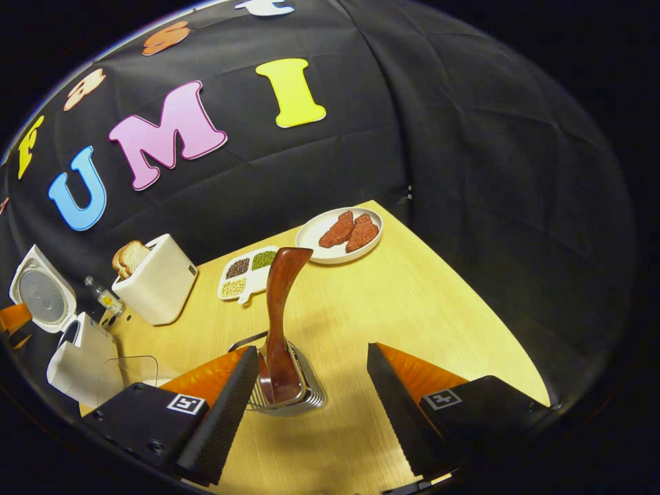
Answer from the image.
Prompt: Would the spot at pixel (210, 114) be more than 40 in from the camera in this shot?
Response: no

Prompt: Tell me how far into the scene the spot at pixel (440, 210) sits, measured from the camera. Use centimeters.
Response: 79.4 cm

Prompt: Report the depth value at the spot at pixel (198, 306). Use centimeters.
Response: 43.4 cm

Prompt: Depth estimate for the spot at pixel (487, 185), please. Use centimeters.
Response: 56.3 cm

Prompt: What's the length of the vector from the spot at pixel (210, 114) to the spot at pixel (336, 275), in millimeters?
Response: 638 mm

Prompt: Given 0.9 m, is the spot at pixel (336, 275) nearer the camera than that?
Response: yes

